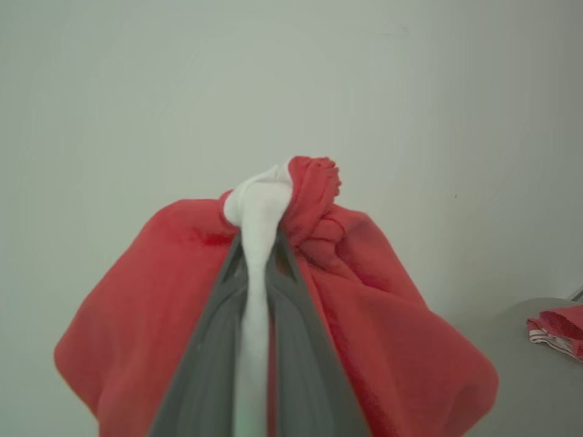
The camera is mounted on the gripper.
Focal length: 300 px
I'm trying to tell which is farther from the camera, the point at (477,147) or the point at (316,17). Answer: The point at (477,147).
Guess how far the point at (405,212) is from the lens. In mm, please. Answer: About 585 millimeters.
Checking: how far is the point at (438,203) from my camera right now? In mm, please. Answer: About 629 millimeters.
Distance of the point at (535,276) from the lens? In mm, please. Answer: About 868 millimeters.
